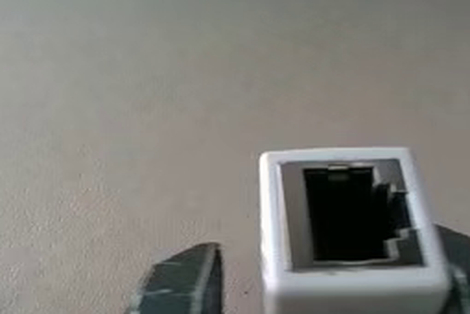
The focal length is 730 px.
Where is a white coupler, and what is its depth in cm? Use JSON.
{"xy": [349, 292], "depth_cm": 7.7}
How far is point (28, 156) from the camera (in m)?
0.133
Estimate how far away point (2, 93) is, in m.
0.147
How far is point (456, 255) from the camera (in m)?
0.087
